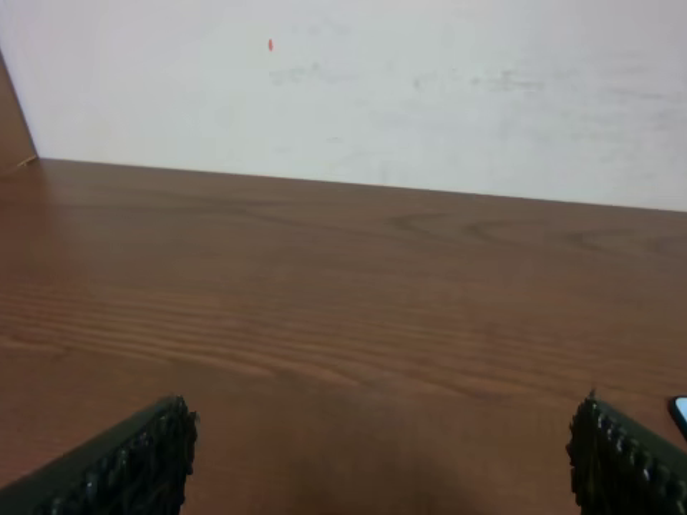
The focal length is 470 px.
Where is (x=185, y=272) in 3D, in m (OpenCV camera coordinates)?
(-0.143, 0.014, 0.442)

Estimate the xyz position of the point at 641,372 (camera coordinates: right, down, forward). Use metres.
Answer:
(0.221, 0.086, 0.323)

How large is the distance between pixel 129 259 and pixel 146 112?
257 mm

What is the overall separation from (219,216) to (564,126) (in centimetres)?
41.6

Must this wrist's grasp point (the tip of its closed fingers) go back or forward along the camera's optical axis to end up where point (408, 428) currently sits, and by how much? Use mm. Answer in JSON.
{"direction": "forward", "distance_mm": 194}

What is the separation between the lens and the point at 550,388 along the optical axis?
0.31 m

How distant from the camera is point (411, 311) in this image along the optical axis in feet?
1.28

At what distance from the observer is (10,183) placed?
61.5 cm

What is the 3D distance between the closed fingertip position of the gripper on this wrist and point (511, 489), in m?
0.20

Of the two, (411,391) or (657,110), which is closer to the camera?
(411,391)

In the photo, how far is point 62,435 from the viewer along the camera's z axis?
11.44 inches

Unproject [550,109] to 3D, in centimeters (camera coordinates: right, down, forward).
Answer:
(24.3, -17.4, 52.5)

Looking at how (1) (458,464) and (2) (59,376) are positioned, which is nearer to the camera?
(1) (458,464)

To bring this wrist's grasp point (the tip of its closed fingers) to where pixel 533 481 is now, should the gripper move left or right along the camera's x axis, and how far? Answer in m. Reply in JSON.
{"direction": "right", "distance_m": 0.100}

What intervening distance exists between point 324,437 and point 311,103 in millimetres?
418

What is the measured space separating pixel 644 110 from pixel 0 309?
66.6 centimetres

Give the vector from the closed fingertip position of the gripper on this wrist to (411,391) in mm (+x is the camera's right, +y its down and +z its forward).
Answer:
(39, 57, 219)

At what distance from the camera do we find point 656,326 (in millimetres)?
367

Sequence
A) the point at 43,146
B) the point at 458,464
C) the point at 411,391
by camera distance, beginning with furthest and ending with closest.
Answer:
1. the point at 43,146
2. the point at 411,391
3. the point at 458,464

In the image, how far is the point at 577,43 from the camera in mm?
484

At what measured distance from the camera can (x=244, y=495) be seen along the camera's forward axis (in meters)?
0.25

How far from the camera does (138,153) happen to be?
657 millimetres

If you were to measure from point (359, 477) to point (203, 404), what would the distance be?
11.3 centimetres

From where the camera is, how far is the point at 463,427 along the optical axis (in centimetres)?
28.8

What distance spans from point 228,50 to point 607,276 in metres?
0.49

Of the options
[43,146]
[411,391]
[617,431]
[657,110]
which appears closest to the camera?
[617,431]
